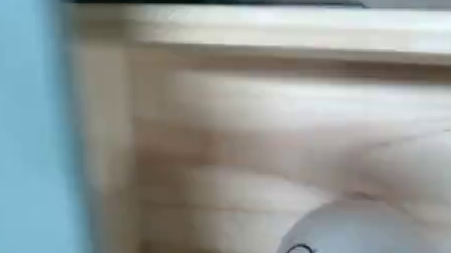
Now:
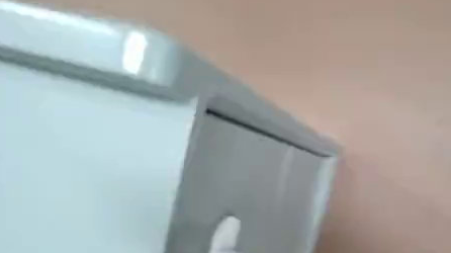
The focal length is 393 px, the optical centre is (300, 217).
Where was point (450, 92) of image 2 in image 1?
out of view
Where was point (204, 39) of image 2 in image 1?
out of view
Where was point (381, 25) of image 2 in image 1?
out of view
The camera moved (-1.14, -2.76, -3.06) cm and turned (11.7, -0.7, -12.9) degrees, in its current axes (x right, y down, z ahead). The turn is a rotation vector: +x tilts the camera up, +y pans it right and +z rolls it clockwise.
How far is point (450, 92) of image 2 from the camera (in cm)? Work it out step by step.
In image 1: out of view, so can't triangulate
Estimated depth ≈ 42.0 cm
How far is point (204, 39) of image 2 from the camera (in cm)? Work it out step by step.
In image 1: out of view, so can't triangulate
Estimated depth ≈ 48.4 cm
